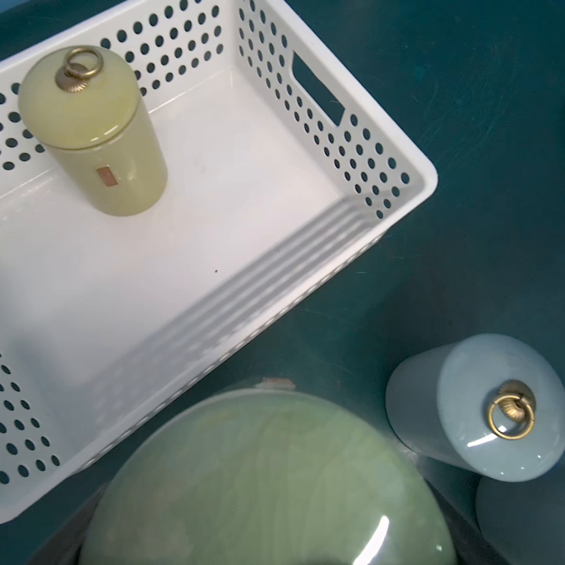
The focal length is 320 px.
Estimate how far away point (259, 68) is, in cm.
30.8
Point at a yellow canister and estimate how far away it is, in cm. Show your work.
Position in the image: (83, 110)
Edges: (59, 163), (141, 94)
Span in pixels = sqrt((141 - 59)^2 + (163 - 94)^2) = 107 px
Physical span ≈ 7.1 cm
Distance = focal length * physical span / span in pixels = 320 * 7.1 / 107 = 21.2 cm
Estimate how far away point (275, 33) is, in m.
0.279
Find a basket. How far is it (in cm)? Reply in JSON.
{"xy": [55, 314], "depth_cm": 26.0}
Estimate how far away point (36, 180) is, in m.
0.283
